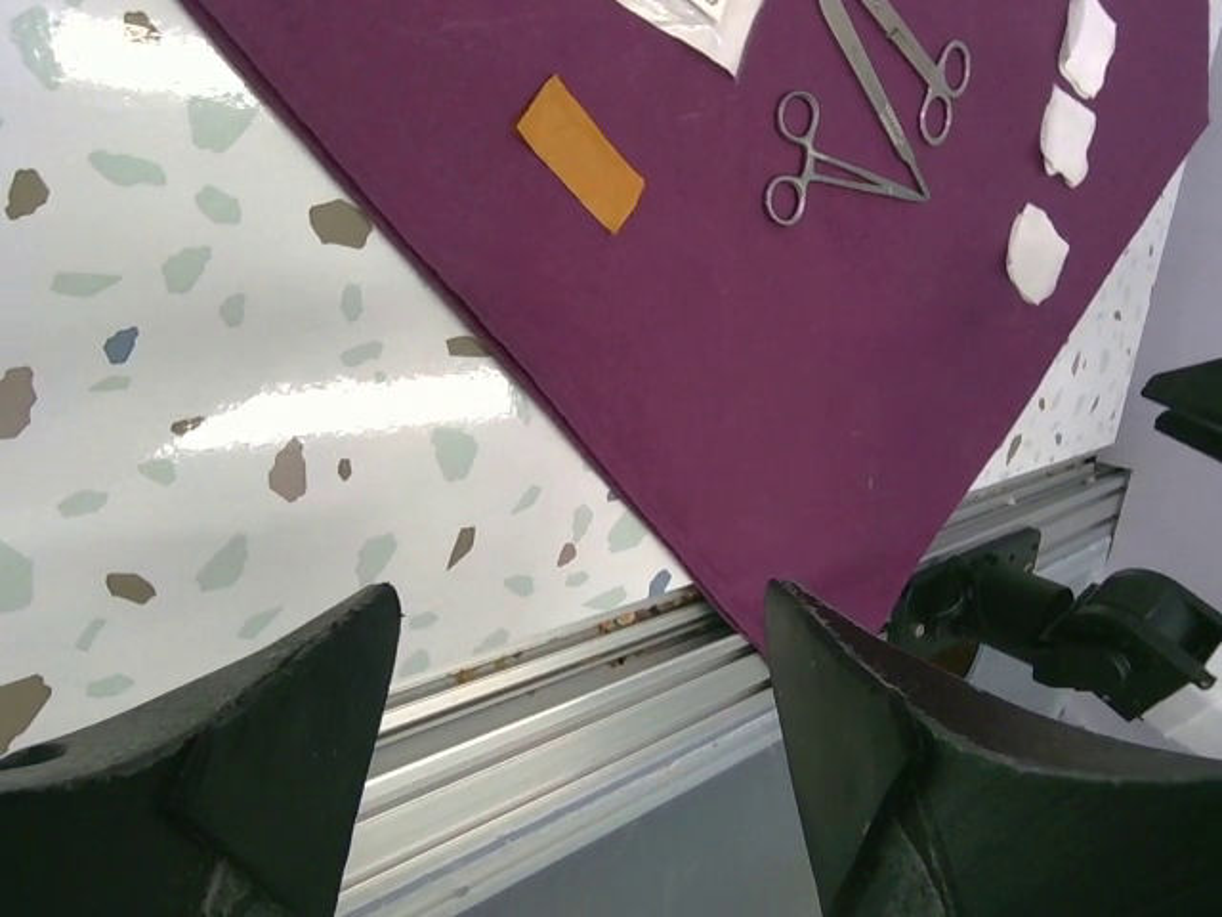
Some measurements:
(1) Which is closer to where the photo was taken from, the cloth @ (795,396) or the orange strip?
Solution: the orange strip
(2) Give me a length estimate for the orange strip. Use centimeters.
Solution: 5.5 cm
